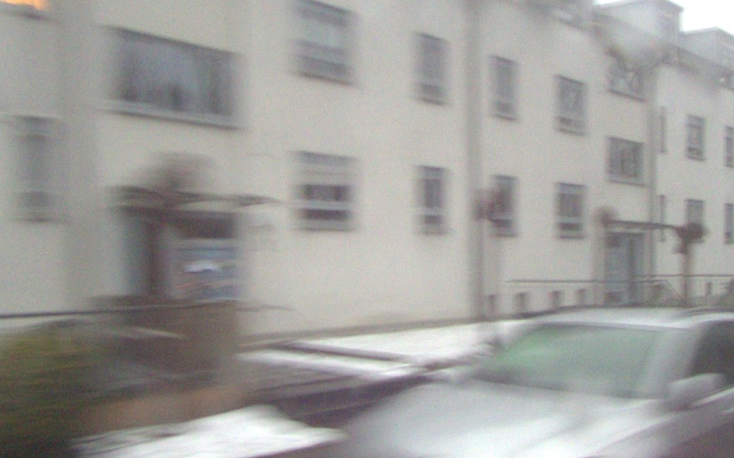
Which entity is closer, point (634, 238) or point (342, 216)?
point (342, 216)

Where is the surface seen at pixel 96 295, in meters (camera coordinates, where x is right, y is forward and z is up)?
(-4.06, 10.39, -0.97)

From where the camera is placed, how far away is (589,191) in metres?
19.0

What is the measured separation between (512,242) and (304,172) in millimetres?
6168

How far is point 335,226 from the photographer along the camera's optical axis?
1332 centimetres

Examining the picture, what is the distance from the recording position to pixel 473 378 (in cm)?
453

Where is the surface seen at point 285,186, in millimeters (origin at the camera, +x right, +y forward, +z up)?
(-1469, 12672, 731)

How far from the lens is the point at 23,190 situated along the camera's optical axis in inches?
391

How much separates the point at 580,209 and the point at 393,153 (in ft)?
23.9

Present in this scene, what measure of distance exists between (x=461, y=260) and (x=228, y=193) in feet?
19.4

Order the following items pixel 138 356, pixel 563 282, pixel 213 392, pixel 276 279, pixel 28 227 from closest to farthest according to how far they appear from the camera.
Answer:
pixel 138 356 → pixel 213 392 → pixel 28 227 → pixel 276 279 → pixel 563 282

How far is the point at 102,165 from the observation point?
10.6 metres

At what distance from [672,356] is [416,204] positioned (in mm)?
10869

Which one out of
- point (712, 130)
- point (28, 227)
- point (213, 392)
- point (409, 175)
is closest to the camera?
point (213, 392)

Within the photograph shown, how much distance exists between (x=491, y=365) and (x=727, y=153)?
2379 cm

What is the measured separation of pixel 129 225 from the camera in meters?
13.4

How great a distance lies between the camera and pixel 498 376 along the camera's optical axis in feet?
14.9

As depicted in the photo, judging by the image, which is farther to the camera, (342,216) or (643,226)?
(643,226)

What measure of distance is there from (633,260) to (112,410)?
1864cm

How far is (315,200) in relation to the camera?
1319 cm

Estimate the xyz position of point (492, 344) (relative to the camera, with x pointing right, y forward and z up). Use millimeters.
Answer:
(917, 4921, -812)

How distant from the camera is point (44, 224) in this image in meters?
9.99

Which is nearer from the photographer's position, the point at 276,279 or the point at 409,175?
the point at 276,279
